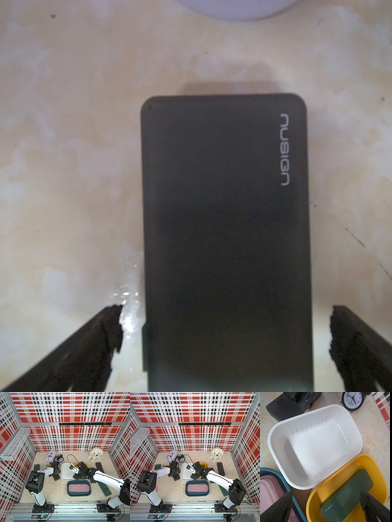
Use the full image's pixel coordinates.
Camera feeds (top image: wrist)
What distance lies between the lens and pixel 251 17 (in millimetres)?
99

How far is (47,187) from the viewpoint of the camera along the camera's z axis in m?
0.122

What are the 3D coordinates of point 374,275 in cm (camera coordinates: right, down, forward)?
(9.4, 4.0, 10.6)

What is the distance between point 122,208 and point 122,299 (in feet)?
0.143

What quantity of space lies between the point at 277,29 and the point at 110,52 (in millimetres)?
87

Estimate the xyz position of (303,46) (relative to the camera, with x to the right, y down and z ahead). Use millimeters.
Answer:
(57, -74, 109)

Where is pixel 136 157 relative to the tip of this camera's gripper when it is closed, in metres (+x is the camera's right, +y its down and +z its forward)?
(-0.042, -0.068, 0.023)

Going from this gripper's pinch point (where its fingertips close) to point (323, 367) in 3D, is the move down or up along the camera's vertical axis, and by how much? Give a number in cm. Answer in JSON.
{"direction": "down", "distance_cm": 3.5}

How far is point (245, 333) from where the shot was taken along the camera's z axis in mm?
88

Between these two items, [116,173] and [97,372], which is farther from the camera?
[116,173]

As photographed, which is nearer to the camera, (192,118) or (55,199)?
(192,118)

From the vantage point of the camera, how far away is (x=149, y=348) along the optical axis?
9.3cm

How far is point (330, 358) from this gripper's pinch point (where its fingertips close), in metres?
0.068

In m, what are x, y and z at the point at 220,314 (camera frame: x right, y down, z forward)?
(0.010, 0.045, 0.089)

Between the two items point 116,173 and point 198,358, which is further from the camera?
point 116,173

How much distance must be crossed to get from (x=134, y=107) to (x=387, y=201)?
0.141 m

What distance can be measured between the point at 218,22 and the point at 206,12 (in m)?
0.014

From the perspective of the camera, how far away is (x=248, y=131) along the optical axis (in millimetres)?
87

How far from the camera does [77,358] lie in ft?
0.253

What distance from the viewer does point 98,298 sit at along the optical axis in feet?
0.394

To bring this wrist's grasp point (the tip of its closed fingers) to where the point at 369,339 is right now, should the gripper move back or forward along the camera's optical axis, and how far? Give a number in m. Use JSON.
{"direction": "back", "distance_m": 0.028}

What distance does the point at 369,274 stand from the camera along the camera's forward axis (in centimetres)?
10.6

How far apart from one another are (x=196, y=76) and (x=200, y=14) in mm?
30

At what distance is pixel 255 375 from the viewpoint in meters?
0.088

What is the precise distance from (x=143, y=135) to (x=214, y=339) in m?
0.082
